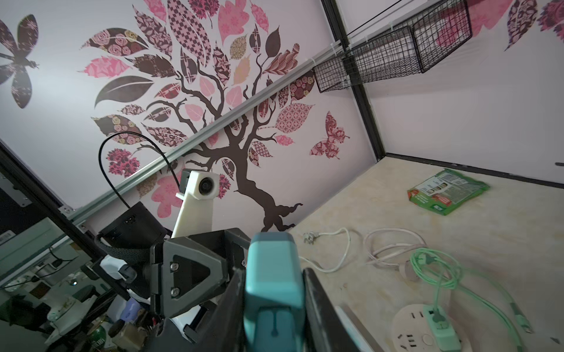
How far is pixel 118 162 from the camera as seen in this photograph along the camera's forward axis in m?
0.60

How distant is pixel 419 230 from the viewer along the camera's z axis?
1.588 feet

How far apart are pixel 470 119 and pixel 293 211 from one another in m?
0.60

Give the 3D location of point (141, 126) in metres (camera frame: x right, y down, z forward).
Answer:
(-0.401, -0.115, 0.597)

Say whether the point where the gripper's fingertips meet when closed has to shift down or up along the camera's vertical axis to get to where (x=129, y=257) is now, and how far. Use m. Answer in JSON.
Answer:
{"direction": "down", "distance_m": 0.057}

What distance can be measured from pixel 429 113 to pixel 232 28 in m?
0.66

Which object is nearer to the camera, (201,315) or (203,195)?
(203,195)

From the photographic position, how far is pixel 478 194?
48.0 centimetres

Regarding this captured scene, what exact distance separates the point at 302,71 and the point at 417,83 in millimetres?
355

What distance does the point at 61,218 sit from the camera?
1.817ft

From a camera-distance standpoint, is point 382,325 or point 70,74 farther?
point 70,74

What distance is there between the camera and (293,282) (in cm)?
8.1

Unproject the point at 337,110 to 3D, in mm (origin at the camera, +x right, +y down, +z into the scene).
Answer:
(251, -213, 783)

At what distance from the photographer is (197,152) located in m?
0.66

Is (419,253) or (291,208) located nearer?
(419,253)

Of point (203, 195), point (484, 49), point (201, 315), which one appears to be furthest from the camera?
point (484, 49)

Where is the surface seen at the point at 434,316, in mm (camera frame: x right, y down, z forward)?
(227, 199, 280)

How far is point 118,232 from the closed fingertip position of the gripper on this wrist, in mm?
244

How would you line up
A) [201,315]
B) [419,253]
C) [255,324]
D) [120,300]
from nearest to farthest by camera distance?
[255,324] → [419,253] → [201,315] → [120,300]

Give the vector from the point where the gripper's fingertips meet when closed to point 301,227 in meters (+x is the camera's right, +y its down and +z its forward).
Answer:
(0.101, 0.155, 0.620)

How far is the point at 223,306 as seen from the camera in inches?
2.73

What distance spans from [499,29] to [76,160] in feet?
3.49

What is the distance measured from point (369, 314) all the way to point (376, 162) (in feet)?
2.05

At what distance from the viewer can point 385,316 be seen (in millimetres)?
380

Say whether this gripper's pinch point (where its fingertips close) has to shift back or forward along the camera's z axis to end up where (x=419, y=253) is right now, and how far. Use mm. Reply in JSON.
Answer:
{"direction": "forward", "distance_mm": 247}

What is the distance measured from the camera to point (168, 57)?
586 mm

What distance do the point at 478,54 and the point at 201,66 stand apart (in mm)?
713
